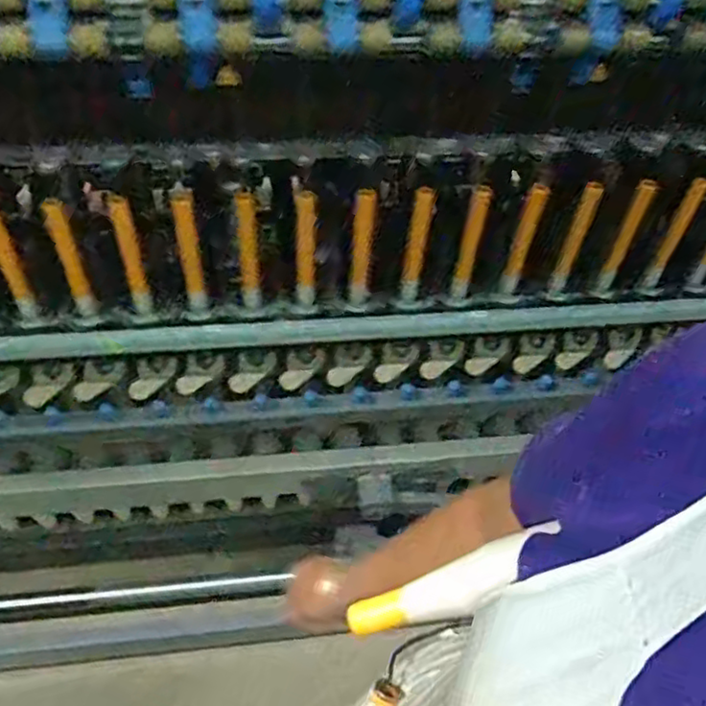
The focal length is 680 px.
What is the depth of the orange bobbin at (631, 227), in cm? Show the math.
Edges: (650, 180), (609, 275)
Real size ≈ 13.8 cm
Size in pixels = √((650 - 609)² + (275 - 180)²) = 103 px
Distance = focal length · real size / size in pixels = 680 · 13.8 / 103 = 91.1 cm
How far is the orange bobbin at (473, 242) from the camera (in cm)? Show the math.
Edges: (484, 185), (456, 300)
Real size ≈ 15.6 cm
Size in pixels = √((484 - 456)² + (300 - 185)²) = 118 px
Distance = focal length · real size / size in pixels = 680 · 15.6 / 118 = 89.9 cm
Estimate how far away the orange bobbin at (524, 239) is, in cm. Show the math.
Edges: (542, 184), (503, 294)
Real size ≈ 15.4 cm
Size in pixels = √((542 - 503)² + (294 - 184)²) = 117 px
Distance = focal length · real size / size in pixels = 680 · 15.4 / 117 = 89.5 cm
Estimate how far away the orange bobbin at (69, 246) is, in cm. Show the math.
Edges: (48, 199), (82, 305)
Real size ≈ 13.0 cm
Size in pixels = √((82 - 48)² + (305 - 199)²) = 111 px
Distance = focal length · real size / size in pixels = 680 · 13.0 / 111 = 79.6 cm
